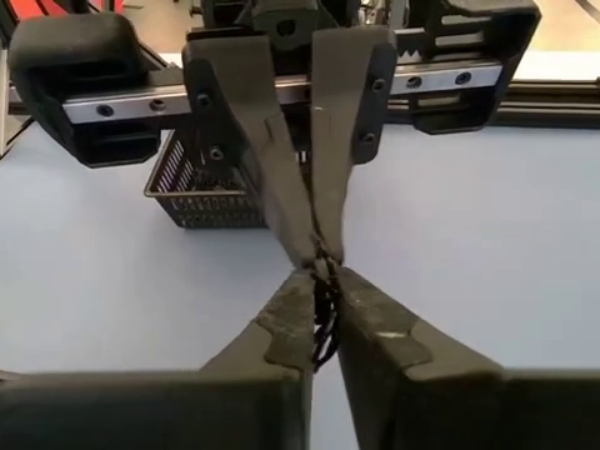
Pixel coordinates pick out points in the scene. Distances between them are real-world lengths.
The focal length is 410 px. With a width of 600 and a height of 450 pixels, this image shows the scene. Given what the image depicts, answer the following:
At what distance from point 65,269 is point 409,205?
1.003ft

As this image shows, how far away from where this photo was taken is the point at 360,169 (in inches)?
16.13

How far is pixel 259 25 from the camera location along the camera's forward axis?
13.5cm

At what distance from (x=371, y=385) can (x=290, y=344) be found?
2.0 cm

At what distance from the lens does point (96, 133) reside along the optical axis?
0.160 metres

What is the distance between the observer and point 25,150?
1.522 ft

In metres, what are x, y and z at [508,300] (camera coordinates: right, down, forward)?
(0.149, 0.054, 0.298)

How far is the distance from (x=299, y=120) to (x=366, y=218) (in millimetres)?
229

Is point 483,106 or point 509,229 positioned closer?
point 483,106

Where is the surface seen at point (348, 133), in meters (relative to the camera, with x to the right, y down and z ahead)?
(0.015, -0.029, 0.129)

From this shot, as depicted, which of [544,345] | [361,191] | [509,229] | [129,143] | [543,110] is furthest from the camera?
[543,110]

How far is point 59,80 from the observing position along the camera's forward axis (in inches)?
5.47

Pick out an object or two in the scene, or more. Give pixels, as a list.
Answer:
- black trinket [318, 328]

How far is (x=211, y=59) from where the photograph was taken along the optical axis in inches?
5.10

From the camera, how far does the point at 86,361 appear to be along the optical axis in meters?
0.276

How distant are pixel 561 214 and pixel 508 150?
0.305ft

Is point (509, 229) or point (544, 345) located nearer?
point (544, 345)

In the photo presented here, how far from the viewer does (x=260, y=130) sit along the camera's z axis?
0.424 ft
